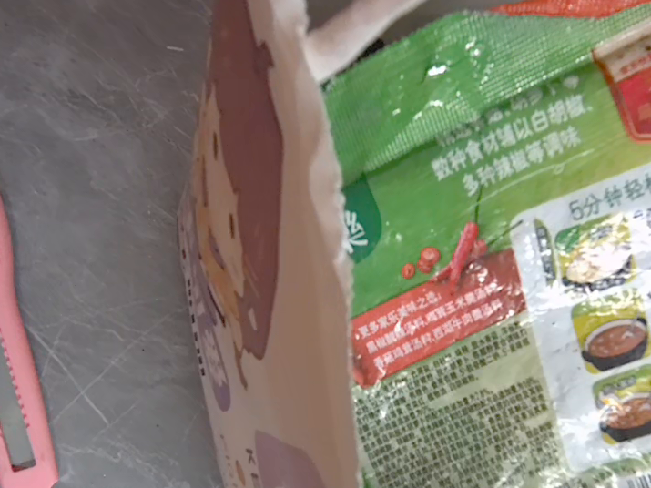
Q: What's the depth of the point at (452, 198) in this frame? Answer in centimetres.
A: 14.0 cm.
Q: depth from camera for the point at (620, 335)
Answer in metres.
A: 0.135 m.
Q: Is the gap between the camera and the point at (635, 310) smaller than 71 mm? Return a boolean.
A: False
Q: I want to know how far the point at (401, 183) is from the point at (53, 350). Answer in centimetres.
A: 24.4 cm.
